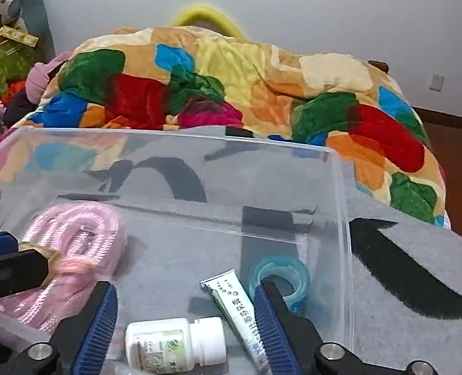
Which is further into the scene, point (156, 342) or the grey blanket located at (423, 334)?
Seen from the camera, of point (156, 342) and the grey blanket located at (423, 334) the further one is the grey blanket located at (423, 334).

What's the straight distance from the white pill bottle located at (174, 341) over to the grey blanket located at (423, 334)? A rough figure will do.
The direct distance between the white pill bottle located at (174, 341) and the grey blanket located at (423, 334) works out to 16 cm.

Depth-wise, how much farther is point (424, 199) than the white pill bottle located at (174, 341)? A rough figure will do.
Compared with the white pill bottle located at (174, 341), point (424, 199) is farther from the lens by 32 cm.

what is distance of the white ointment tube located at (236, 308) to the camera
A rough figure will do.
The camera is separated from the white ointment tube located at (236, 308) by 18 cm.

